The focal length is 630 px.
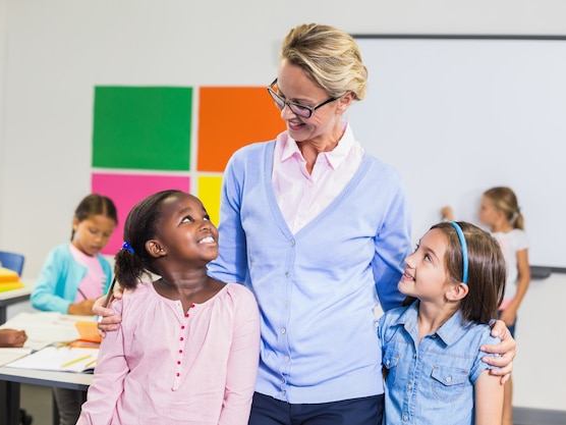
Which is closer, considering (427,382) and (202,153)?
(427,382)

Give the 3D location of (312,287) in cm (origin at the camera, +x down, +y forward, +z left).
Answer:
(17, 141, -6)

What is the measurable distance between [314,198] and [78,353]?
108 cm

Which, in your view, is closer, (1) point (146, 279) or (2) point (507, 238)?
(1) point (146, 279)

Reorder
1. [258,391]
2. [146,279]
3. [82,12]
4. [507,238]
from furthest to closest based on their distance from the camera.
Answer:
[82,12]
[507,238]
[146,279]
[258,391]

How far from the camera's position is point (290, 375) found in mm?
1389

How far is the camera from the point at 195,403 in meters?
1.42

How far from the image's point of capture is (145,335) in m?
1.47

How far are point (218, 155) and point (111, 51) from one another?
3.27ft

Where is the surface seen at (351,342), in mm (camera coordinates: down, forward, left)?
(295, 1425, -156)

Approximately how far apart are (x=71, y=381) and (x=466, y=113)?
275 cm

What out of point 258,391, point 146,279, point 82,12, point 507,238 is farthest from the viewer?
point 82,12

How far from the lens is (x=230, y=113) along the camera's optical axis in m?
3.96

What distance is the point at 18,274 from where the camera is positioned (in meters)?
3.57

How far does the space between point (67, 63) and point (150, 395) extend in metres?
3.31

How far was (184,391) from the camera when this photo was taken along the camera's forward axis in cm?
143

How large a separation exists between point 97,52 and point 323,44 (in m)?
3.14

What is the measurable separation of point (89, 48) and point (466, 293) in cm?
339

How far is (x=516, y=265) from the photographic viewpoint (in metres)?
3.52

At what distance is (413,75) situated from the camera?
12.2 ft

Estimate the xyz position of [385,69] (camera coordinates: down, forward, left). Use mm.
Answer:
(-850, 3753, -610)

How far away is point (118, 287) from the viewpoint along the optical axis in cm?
160

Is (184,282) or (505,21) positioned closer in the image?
(184,282)
